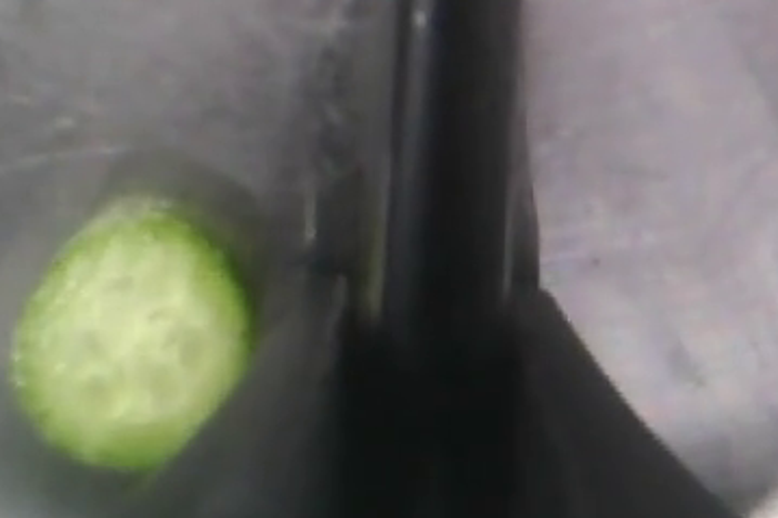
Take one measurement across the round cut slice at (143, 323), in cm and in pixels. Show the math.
Physical size ≈ 2.9 cm
Edge pixels: (49, 445), (222, 222)
Size in the image = √((222 - 49)² + (445 - 222)²) = 282 px
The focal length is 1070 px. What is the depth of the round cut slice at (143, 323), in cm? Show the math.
Distance = focal length · physical size / size in the image = 1070 · 2.9 / 282 = 11.0 cm
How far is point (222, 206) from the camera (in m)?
0.114
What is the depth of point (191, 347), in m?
0.110
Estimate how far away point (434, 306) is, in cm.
10.5
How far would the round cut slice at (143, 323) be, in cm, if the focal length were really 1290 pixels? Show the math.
Distance = focal length · physical size / size in the image = 1290 · 2.9 / 282 = 13.3 cm
